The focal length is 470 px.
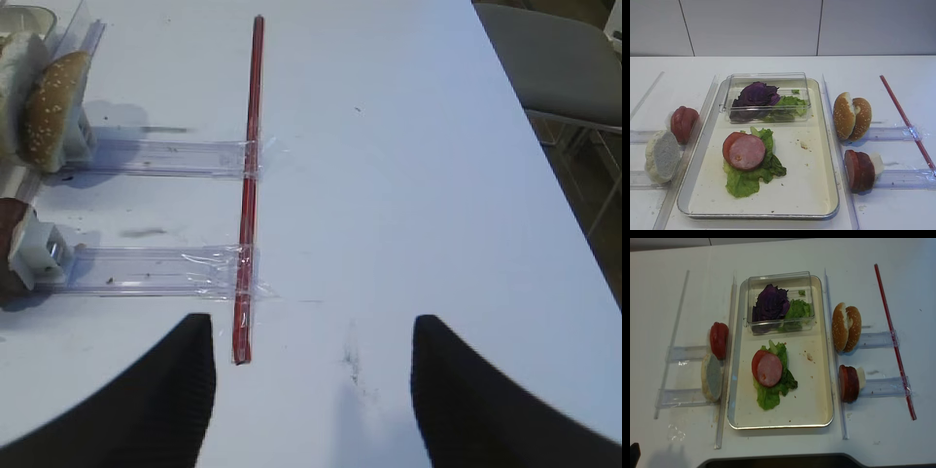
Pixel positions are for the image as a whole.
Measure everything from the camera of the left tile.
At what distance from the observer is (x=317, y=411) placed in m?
0.271

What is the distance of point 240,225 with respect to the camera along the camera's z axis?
34.0 centimetres

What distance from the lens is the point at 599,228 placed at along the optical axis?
1423 millimetres

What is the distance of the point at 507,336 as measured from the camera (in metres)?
0.309

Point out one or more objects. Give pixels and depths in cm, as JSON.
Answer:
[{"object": "red rod", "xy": [250, 186], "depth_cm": 36.3}]

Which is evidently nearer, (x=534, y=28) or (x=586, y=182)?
(x=534, y=28)

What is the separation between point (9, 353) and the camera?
279 mm

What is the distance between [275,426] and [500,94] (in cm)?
37.2

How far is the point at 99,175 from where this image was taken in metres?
0.361

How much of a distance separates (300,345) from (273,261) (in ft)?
0.202

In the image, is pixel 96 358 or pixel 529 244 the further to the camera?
pixel 529 244

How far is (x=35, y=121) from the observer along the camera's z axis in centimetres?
29.7

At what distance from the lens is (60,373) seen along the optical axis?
0.274 m

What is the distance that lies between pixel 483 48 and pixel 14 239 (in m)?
0.473

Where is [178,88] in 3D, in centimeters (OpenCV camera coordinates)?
(-12.1, -11.7, 43.0)

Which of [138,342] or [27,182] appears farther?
[27,182]

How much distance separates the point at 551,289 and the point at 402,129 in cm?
17.8

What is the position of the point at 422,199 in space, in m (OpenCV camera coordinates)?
(0.085, -0.016, 0.372)
